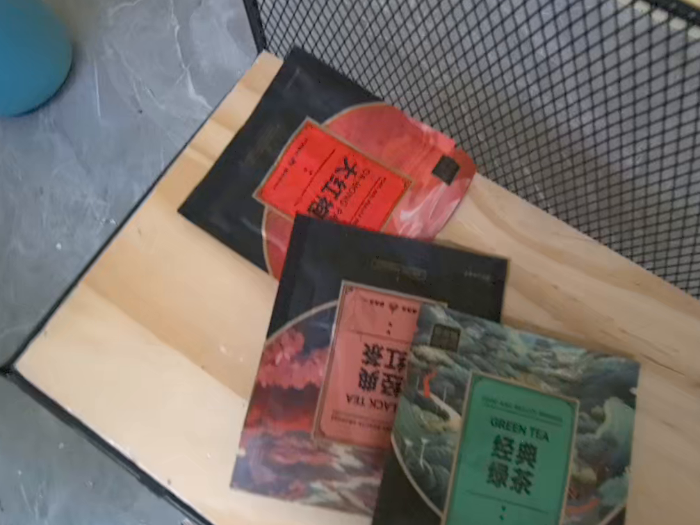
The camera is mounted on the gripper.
* **the pink-label tea bag @ <339, 380> grasp width (centimetres):** 2.7
* **less depth (the red-label tea bag @ <329, 186> vs the green-label tea bag @ <506, 453>):** green-label tea bag
